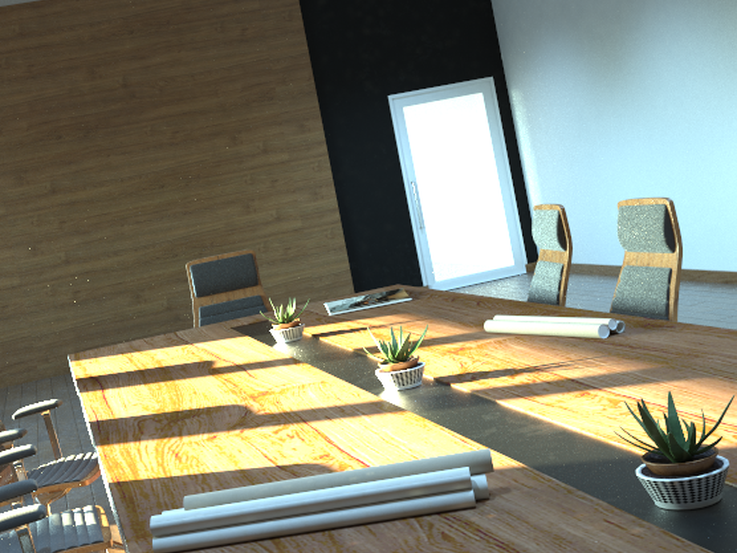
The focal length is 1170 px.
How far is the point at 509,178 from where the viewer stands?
12907mm

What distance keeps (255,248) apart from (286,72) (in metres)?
1.86

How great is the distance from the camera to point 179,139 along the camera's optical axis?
11.8 m

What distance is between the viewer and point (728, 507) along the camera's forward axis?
1.95 meters

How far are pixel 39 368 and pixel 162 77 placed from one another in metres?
3.18

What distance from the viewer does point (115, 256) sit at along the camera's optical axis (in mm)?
11662

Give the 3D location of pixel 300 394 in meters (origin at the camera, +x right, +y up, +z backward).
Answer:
(-0.21, -0.36, -3.59)

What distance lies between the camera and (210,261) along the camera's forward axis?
648 centimetres

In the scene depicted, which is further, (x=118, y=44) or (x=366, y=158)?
(x=366, y=158)

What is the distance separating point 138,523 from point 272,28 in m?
10.1

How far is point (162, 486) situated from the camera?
273cm

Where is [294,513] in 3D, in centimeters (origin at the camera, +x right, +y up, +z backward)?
(-14, -44, -218)

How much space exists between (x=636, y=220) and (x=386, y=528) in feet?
9.17

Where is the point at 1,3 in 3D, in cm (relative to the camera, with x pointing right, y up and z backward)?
(-357, 267, -1111)

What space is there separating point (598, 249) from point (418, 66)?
275cm

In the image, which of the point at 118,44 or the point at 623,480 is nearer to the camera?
the point at 623,480

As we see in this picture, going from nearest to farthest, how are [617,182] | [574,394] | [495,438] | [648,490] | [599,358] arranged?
[648,490], [495,438], [574,394], [599,358], [617,182]

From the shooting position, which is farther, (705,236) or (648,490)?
(705,236)

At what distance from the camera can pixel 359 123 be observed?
12.4 m

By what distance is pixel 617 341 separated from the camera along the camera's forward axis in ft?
11.6

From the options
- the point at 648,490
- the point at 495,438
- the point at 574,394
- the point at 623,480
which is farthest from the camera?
the point at 574,394

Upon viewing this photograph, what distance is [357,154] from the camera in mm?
12441

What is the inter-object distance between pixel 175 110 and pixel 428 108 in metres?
2.75
